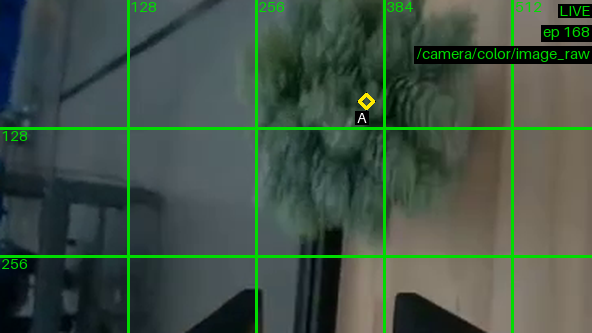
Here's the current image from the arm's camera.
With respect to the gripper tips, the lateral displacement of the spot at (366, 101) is 2.6 centimetres to the right.
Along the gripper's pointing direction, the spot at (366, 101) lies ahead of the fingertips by 16.1 centimetres.
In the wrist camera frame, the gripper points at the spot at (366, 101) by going up.
